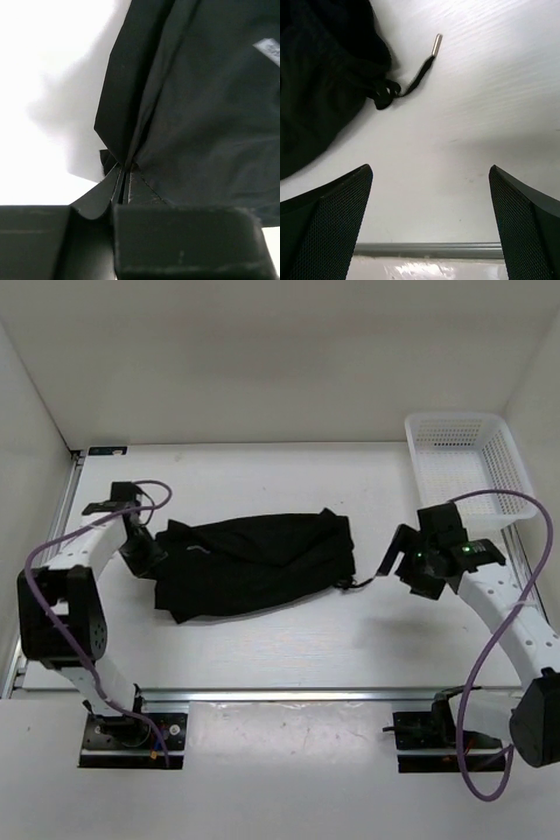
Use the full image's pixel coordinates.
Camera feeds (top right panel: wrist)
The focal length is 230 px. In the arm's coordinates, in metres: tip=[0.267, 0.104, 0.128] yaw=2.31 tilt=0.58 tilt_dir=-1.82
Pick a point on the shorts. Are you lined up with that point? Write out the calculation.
Shorts: pixel (305, 87)
Spot straight below the gripper: (469, 118)
Offset right in the image ≈ -0.187 m
Offset up in the image ≈ 0.028 m
Image right, in the arm's axes = (cos(yaw), sin(yaw)) = (cos(2.31), sin(2.31)) = (-0.674, 0.739)
Image up, in the arm's axes = (-sin(yaw), cos(yaw)) = (-0.739, -0.674)
Move = offset right × image right + offset up × image up = -0.187 × (-0.674, 0.739) + 0.028 × (-0.739, -0.674) = (0.105, -0.157) m
Goal = tip + move = (0.267, 0.104) + (0.105, -0.157) = (0.372, -0.053) m
Distance to move = √(0.105² + (-0.157)²) = 0.189 m
Lined up (within 0.02 m)? 0.189 ≥ 0.02, so no
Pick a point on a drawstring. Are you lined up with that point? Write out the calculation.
Drawstring: pixel (423, 67)
Spot straight below the gripper: (469, 118)
Offset right in the image ≈ -0.051 m
Offset up in the image ≈ 0.051 m
Image right, in the arm's axes = (cos(yaw), sin(yaw)) = (cos(2.31), sin(2.31)) = (-0.674, 0.739)
Image up, in the arm's axes = (-sin(yaw), cos(yaw)) = (-0.739, -0.674)
Move = offset right × image right + offset up × image up = -0.051 × (-0.674, 0.739) + 0.051 × (-0.739, -0.674) = (-0.003, -0.072) m
Goal = tip + move = (0.267, 0.104) + (-0.003, -0.072) = (0.264, 0.032) m
Distance to move = √((-0.003)² + (-0.072)²) = 0.072 m
Lined up (within 0.02 m)? 0.072 ≥ 0.02, so no
